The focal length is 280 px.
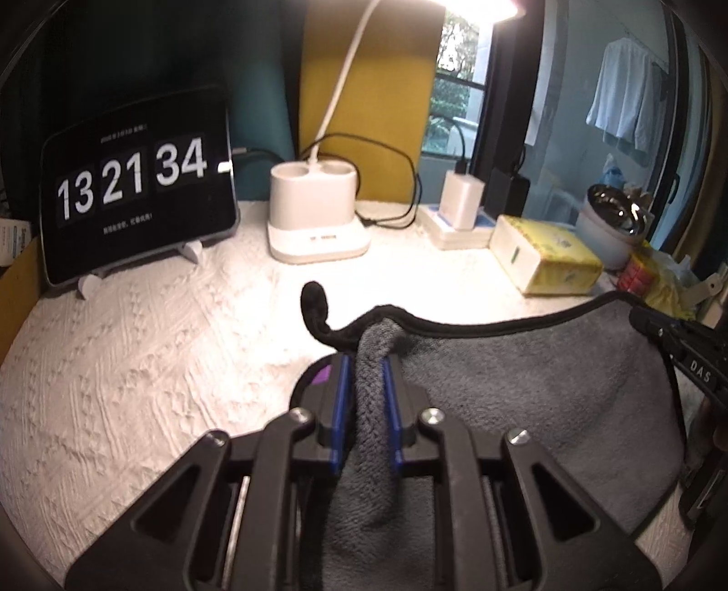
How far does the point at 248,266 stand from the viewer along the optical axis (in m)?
0.24

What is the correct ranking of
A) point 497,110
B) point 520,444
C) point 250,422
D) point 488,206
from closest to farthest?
point 520,444 → point 250,422 → point 488,206 → point 497,110

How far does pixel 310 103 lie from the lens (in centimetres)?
24.3

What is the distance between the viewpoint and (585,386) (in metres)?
0.14

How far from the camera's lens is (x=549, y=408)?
4.99 inches

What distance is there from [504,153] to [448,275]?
32.7 centimetres

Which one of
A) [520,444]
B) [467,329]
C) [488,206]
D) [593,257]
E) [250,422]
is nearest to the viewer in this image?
[520,444]

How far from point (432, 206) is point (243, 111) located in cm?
25.6

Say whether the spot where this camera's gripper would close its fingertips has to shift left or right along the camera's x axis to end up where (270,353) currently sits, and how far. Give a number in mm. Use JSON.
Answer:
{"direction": "left", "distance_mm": 60}

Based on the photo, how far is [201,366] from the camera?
159mm

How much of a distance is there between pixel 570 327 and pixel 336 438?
0.687 feet

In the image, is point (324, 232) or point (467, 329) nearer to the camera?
point (467, 329)

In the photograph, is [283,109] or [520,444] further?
[283,109]

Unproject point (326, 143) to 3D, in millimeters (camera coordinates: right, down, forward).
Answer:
(-38, -160, 267)

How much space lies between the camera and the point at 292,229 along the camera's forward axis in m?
0.28

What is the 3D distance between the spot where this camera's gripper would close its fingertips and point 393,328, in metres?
0.03

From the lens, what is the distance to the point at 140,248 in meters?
0.22

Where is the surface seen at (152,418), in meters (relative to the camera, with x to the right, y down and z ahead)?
(-0.128, 0.077, 0.122)

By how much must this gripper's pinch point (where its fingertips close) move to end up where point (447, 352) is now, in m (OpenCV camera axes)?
(0.050, -0.001, 0.021)

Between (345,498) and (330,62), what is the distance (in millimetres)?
334

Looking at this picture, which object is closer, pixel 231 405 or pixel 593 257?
pixel 231 405

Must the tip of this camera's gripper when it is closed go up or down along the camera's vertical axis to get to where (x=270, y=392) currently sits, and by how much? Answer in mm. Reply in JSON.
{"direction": "down", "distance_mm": 25}

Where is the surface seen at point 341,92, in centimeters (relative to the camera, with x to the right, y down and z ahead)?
(-1.9, -20.1, 22.6)

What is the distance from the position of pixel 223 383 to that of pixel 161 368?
2.01 inches

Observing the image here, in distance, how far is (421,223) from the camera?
0.34m

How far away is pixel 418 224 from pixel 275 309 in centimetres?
22.0

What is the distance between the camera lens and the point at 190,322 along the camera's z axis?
7.28 inches
